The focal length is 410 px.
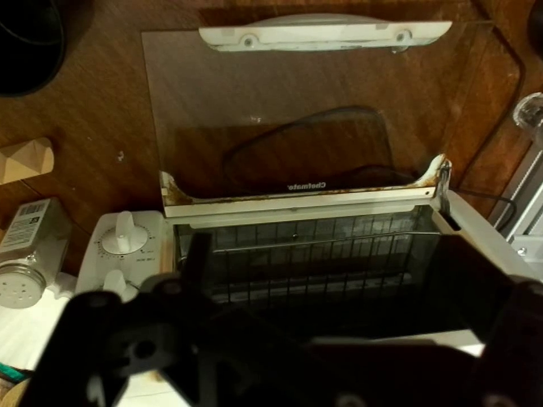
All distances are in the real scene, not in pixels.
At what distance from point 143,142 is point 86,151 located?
5.3 cm

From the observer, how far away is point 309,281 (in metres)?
0.455

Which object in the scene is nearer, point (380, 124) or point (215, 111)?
point (215, 111)

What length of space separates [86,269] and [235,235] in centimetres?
14.7

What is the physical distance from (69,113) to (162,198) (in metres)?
0.110

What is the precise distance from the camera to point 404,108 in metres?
0.413

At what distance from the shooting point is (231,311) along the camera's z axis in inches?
3.80

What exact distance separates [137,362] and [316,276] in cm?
35.8

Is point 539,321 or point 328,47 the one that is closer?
point 539,321

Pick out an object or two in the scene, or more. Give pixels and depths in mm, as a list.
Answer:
- pale handle (326, 35): 318 mm

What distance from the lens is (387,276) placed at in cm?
47.6

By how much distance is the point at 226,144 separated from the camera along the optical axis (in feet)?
1.310

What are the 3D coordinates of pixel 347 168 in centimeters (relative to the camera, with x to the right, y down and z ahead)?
(7.8, -3.6, 44.2)

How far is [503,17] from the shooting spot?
0.379m

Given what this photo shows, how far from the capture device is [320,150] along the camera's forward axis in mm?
423

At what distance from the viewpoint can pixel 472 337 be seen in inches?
12.27

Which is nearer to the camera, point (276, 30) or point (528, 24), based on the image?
point (276, 30)

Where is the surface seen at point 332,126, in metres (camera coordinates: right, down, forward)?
(0.059, -0.075, 0.410)
